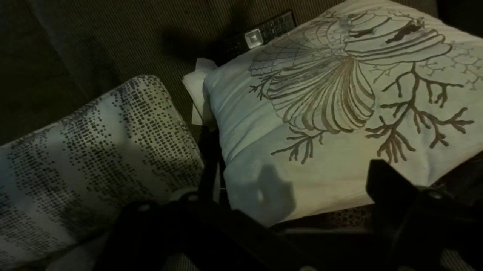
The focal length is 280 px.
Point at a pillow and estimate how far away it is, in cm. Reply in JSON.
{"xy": [113, 157], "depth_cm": 54.4}
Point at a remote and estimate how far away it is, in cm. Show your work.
Pixel: (270, 29)
Edges: (216, 55), (294, 18)
Apparent size = √((294 - 216)² + (55 - 18)²) = 86 px
Physical size ≈ 19.0 cm
Distance = focal length · physical size / apparent size = 280 · 19.0 / 86 = 61.9 cm
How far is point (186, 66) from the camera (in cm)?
63.5
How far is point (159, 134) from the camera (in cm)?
54.9
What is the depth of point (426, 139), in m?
0.31
